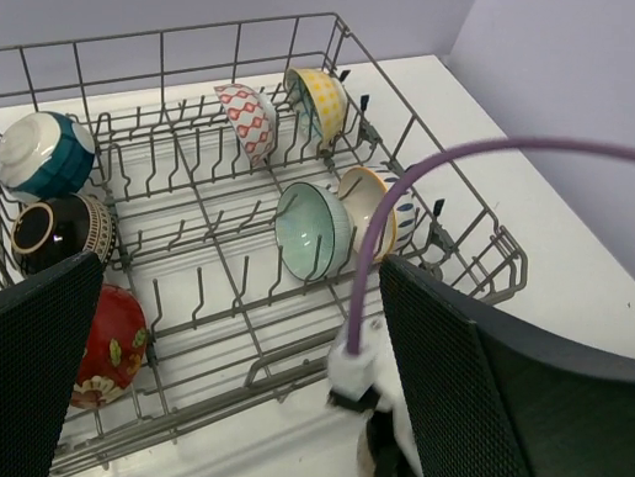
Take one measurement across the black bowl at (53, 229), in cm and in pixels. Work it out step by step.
True size ≈ 9.9 cm
Opposite edges: (12, 238), (115, 228)
Apparent size = √((115 - 12)² + (238 - 228)²) = 103 px
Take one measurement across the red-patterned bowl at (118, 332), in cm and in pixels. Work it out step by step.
True size ≈ 9.9 cm
Opposite edges: (99, 405), (130, 295)
Apparent size = √((130 - 99)² + (405 - 295)²) = 114 px
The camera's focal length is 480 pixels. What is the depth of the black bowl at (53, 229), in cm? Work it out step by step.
Depth = focal length × true size / apparent size = 480 × 9.9 / 103 = 46.1 cm
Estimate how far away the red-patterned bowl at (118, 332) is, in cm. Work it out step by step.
Depth = focal length × true size / apparent size = 480 × 9.9 / 114 = 41.7 cm
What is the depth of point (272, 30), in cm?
78.1
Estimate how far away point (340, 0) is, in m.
0.786
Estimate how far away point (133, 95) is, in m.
0.759
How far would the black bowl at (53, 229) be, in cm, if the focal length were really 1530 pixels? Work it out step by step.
Depth = focal length × true size / apparent size = 1530 × 9.9 / 103 = 147.1 cm
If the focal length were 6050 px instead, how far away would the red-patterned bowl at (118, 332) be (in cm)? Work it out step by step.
Depth = focal length × true size / apparent size = 6050 × 9.9 / 114 = 525.4 cm
